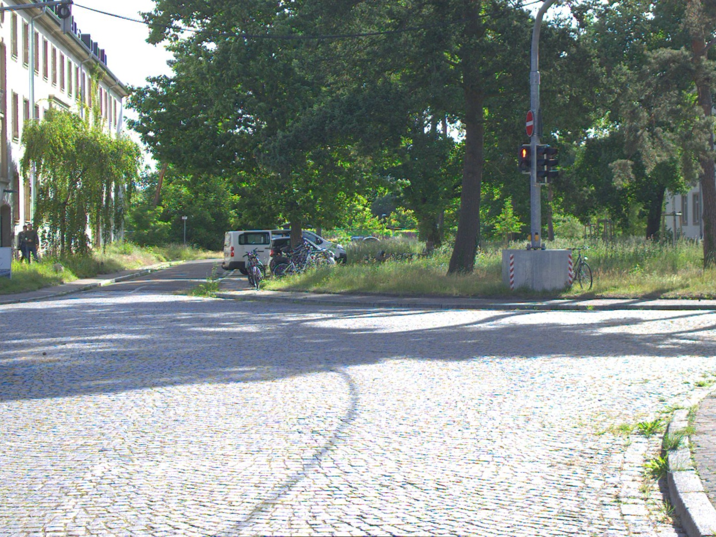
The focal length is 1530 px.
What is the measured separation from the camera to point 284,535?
7759 mm

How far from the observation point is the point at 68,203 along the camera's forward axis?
64.8 meters

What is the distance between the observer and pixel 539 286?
3477 cm

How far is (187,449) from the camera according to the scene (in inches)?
429

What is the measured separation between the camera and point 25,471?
395 inches

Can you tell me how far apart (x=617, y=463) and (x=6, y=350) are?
11882 millimetres

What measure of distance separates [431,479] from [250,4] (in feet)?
150

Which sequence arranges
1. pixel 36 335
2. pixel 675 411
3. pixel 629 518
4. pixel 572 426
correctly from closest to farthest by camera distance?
1. pixel 629 518
2. pixel 572 426
3. pixel 675 411
4. pixel 36 335

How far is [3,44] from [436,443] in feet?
168

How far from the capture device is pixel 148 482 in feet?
30.8

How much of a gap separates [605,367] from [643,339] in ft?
15.8

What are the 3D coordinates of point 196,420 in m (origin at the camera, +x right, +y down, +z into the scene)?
(-1.32, 1.23, 12.50)

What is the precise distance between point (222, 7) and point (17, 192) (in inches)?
485

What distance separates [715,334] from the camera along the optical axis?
2341 cm

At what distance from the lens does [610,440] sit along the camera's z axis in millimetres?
11843

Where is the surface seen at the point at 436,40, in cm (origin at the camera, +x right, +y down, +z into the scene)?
(214, -619, 4196)

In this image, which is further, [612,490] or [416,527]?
[612,490]

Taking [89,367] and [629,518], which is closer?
[629,518]

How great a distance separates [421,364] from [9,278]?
28248 mm

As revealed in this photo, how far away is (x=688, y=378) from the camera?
16578 mm

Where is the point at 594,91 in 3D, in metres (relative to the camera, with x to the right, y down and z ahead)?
(5.75, -4.29, 37.40)

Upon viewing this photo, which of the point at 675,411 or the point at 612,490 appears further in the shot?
the point at 675,411

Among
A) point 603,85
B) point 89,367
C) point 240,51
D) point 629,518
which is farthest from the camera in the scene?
point 240,51
